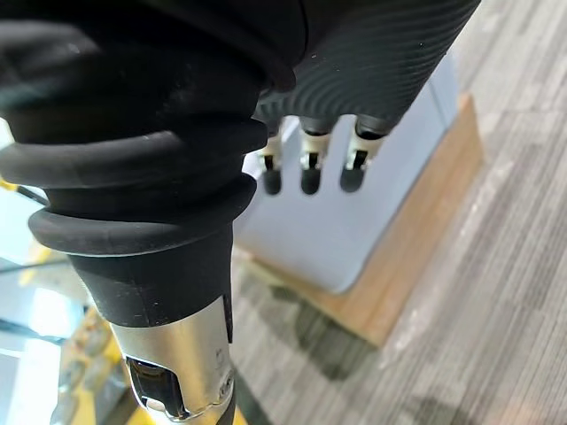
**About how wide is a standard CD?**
A standard CD is about 12 centimetres across.

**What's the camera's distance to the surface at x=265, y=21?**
2.0 in.

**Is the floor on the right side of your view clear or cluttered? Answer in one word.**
Clear

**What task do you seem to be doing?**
You seem to be reaching over a pale-topped wooden object, perhaps to touch or grasp it.

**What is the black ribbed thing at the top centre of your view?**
Part of a robotic hand

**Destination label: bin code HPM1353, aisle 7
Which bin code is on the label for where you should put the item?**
The bin code on the label is HPM1353.

